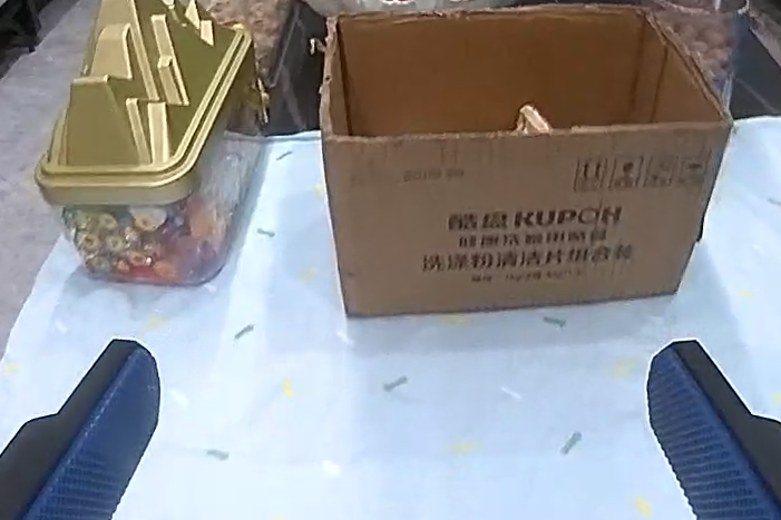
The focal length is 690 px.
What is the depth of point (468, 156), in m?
0.362
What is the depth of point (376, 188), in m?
0.376
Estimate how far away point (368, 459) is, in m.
0.368
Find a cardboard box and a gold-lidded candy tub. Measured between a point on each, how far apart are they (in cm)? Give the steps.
Cardboard box: at (451, 212), depth ≈ 38.9 cm
Gold-lidded candy tub: at (154, 156), depth ≈ 42.5 cm
Gap in the image plane ≈ 19.2 cm
Depth gap = 42.5 − 38.9 = 3.6 cm
Distance = √(gap in the image plane² + depth gap²) = √(19.2² + 3.6²) = 19.5 cm
